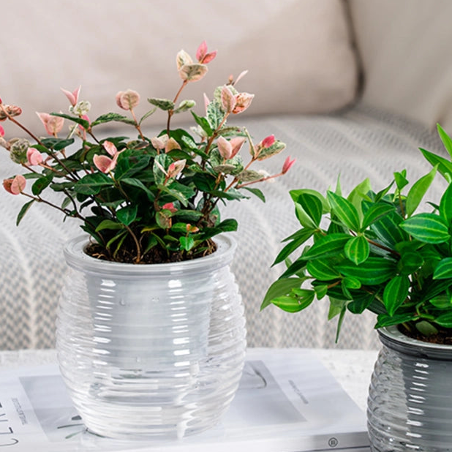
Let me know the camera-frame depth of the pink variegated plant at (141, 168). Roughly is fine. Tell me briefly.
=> About 43 inches.
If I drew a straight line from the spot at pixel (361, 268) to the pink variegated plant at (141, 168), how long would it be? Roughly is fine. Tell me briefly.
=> roughly 6 inches
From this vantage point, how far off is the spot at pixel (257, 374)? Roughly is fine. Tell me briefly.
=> It's roughly 50 inches from the lens.
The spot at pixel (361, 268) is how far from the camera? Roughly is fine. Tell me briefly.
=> 42 inches, roughly.
